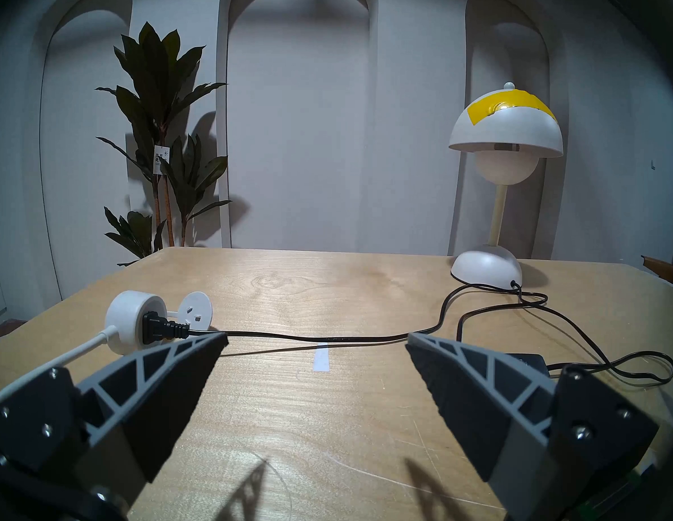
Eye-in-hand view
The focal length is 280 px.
(1) What's the z-distance of pixel column 408, row 430 from the camera, in m?
Solution: 0.177 m
(2) What's the depth to pixel column 119, row 237, in m?
Solution: 1.066 m
(3) Which of these is closer to the viewer: pixel column 81, row 69 or pixel column 577, row 134?
Solution: pixel column 81, row 69
(4) In terms of depth, which comes first from the camera: pixel column 337, row 34 or pixel column 480, row 484?
Solution: pixel column 480, row 484
(5) What's the z-distance of pixel column 62, row 188 from the camera, in m?
Solution: 1.370 m
(6) how far pixel column 408, row 430 from pixel column 337, row 34
I need it in m.
Solution: 1.834 m
